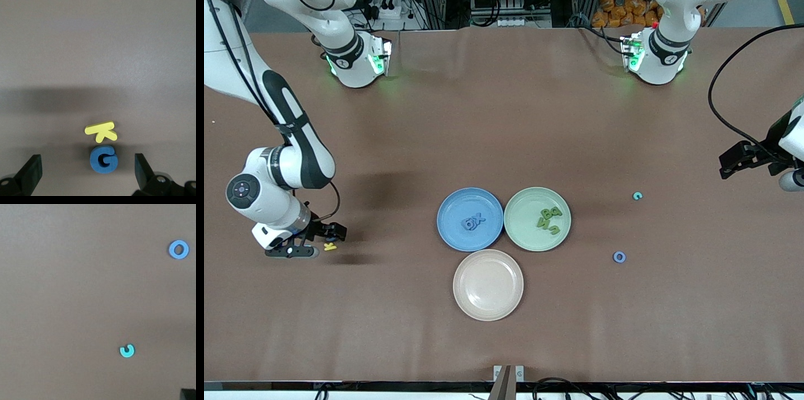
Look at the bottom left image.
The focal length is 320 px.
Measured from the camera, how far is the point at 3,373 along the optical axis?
605mm

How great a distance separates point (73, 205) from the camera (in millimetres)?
549

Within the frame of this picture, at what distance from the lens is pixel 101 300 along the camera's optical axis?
0.57 m

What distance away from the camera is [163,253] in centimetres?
55.7

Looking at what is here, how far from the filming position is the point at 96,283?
570mm

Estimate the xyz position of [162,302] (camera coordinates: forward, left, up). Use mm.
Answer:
(571, -116, 0)

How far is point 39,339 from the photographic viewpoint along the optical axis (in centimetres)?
59.2

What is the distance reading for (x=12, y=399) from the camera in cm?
61.3

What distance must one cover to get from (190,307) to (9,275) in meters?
0.33

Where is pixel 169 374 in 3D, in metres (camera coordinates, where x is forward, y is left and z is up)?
(0.594, -0.133, -0.134)

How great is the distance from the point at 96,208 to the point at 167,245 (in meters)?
0.14

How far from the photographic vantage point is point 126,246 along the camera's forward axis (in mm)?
557

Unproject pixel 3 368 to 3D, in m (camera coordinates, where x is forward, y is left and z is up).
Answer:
(0.604, 0.174, -0.124)

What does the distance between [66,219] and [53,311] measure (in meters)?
0.17

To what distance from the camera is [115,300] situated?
574mm

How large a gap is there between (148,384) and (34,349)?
22.1 cm

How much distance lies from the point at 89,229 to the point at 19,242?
12.6cm

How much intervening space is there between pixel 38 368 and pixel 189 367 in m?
0.28
